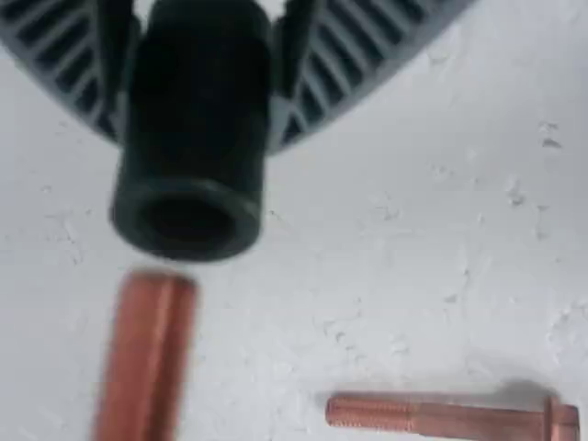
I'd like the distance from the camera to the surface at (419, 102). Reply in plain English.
27.7 centimeters from the camera.
